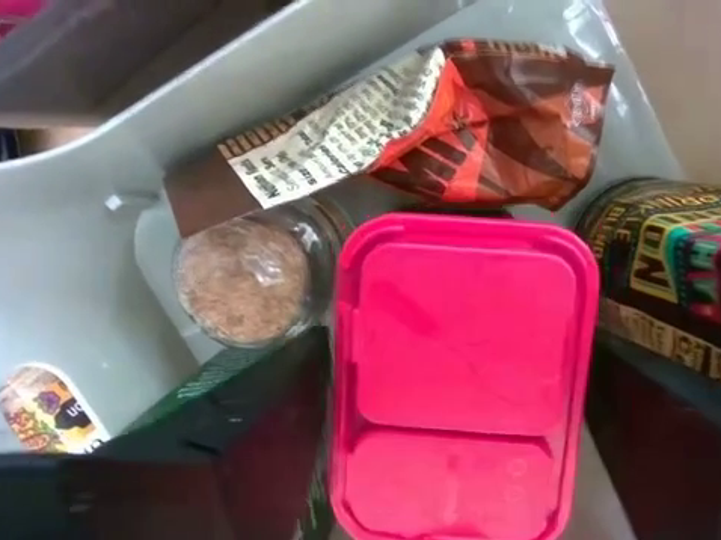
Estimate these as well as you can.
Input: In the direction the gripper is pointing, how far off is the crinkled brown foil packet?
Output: 34 mm
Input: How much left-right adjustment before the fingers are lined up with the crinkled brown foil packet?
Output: right: 4 mm
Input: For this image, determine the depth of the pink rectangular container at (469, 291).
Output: 82 mm
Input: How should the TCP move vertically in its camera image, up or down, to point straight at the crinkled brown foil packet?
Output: up
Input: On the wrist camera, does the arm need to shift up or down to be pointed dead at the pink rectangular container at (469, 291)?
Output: up
